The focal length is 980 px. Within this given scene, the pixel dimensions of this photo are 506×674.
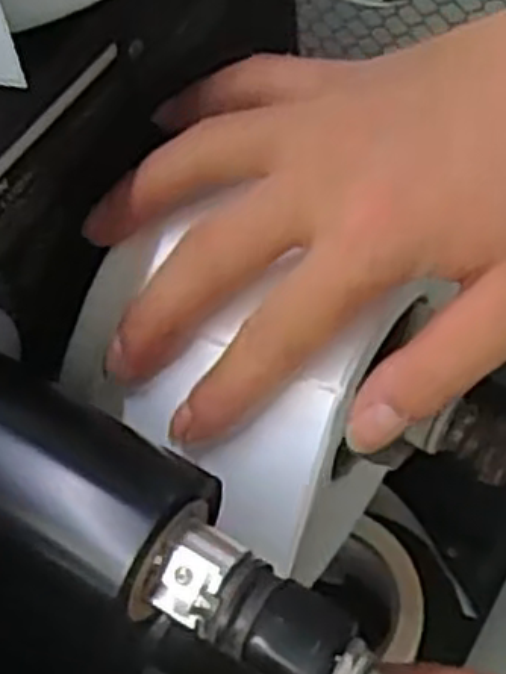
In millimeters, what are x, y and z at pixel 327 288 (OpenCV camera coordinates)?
(20, -14, 267)

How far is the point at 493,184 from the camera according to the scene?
25.1cm

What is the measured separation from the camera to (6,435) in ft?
0.876

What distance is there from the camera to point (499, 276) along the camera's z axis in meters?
0.259

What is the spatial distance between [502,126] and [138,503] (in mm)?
135

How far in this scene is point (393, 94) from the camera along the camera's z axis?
0.274m

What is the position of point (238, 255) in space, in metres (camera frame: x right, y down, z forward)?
(-0.004, -0.024, 0.283)

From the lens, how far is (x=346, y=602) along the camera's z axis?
0.573 meters

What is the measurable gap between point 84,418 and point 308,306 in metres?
0.069

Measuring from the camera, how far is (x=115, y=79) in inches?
12.35

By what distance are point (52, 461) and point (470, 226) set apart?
0.126 metres

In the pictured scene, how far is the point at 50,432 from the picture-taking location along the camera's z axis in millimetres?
269

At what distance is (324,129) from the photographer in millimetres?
280

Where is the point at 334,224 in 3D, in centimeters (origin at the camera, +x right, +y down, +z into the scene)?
(2.2, -3.1, 26.7)

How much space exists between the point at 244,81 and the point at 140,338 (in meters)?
0.090

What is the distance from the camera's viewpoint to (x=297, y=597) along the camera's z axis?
0.246 m
